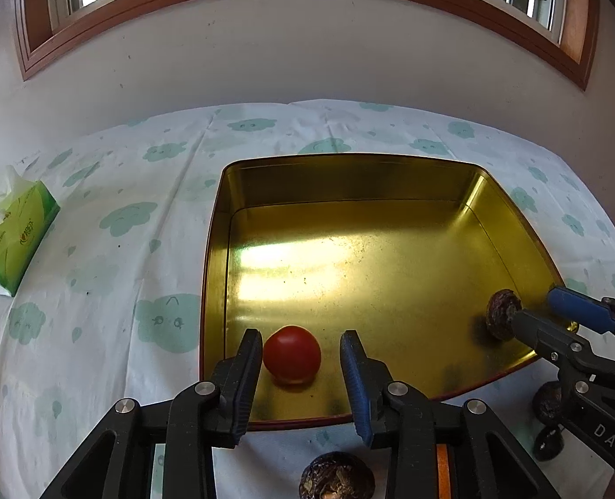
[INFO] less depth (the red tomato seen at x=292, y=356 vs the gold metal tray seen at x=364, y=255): red tomato
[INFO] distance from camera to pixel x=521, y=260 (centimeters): 17.8
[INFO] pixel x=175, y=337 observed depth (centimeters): 15.4
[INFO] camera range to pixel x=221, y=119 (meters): 0.357
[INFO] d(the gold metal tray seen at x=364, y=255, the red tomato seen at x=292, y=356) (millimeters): 102
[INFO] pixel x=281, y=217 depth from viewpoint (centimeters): 22.4
